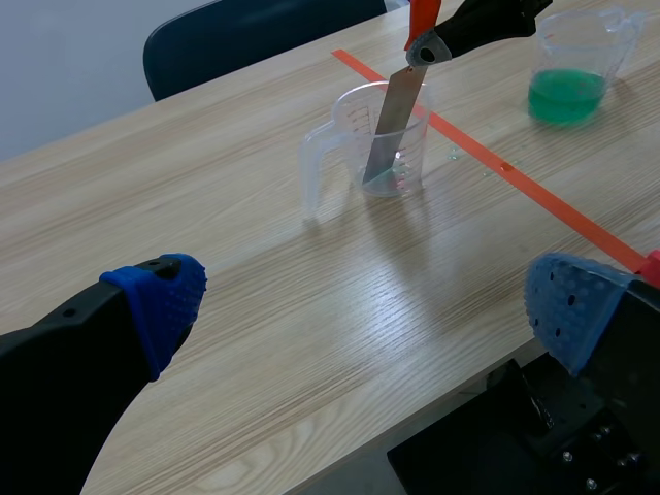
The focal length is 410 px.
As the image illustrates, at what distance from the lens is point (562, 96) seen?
1.406ft

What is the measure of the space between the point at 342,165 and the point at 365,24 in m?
0.387

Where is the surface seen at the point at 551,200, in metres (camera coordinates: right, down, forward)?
(0.206, -0.052, 0.382)

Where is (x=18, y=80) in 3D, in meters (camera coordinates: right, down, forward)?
(-0.551, -0.305, 0.701)

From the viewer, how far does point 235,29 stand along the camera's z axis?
667 millimetres

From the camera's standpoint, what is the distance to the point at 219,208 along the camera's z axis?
445mm

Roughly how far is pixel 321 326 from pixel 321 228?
0.362 feet

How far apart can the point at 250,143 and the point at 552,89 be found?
35.4 cm

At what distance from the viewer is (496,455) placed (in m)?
0.459

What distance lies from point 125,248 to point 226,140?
0.632 feet

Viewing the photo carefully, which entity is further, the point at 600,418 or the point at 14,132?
the point at 14,132

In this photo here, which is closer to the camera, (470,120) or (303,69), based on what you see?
(470,120)

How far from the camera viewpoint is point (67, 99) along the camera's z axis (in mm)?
794

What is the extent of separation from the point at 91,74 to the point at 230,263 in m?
0.719

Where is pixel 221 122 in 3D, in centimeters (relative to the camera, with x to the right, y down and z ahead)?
(-15.6, -18.5, 56.2)

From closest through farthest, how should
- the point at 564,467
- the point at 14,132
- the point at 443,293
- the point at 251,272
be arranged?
the point at 443,293
the point at 251,272
the point at 564,467
the point at 14,132

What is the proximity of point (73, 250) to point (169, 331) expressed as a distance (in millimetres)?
418

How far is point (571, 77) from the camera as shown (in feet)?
1.351

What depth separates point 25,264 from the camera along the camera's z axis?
43.4 cm

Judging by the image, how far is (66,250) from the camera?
1.441 ft

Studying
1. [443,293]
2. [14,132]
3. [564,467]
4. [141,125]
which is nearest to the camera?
[443,293]

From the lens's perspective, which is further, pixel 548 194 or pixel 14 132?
pixel 14 132

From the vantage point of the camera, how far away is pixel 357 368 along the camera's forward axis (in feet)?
1.004
